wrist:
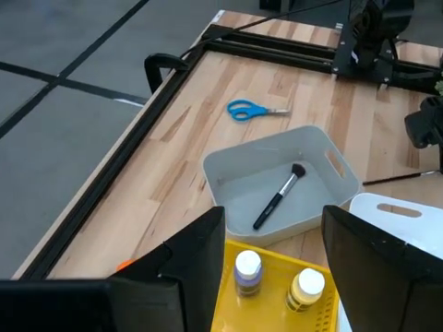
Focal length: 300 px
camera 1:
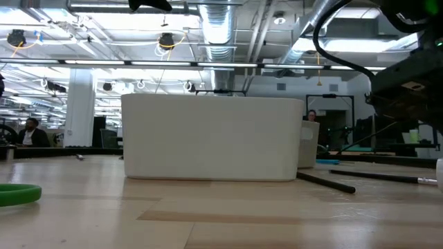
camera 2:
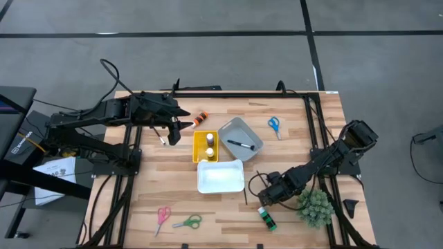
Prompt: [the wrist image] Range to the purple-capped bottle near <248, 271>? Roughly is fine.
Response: approximately 312 mm

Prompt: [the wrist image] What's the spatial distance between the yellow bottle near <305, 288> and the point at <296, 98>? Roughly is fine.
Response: approximately 424 mm

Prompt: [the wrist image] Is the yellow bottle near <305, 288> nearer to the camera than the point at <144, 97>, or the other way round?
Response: the yellow bottle near <305, 288>

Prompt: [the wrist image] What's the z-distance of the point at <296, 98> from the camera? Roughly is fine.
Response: approximately 618 mm

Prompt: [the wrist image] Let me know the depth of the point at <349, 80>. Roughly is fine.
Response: approximately 641 mm

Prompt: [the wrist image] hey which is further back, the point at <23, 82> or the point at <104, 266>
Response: the point at <23, 82>

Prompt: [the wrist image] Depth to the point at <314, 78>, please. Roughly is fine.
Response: approximately 653 mm

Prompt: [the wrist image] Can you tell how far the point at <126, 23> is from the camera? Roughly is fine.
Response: approximately 2652 mm

